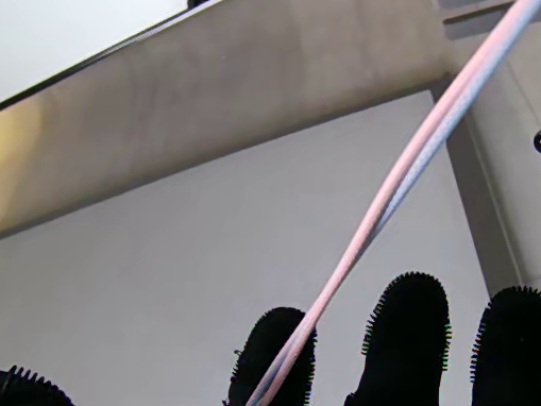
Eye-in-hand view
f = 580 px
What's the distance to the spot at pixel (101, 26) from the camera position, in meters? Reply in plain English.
Relative to the camera, the spot at pixel (101, 26) sits at a depth of 1.747 m.
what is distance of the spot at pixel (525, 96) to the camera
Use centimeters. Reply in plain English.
The z-distance from the camera to the spot at pixel (525, 96) is 56.6 cm.
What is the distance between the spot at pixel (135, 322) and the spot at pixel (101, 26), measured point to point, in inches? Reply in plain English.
A straight line from the spot at pixel (135, 322) to the spot at pixel (101, 26) would be 52.4 in long.
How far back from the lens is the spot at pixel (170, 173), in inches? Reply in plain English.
The z-distance from the camera to the spot at pixel (170, 173) is 29.7 in.
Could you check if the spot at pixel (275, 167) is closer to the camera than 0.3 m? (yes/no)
No.
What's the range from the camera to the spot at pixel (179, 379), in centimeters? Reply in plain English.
The z-distance from the camera to the spot at pixel (179, 379) is 53.2 cm.
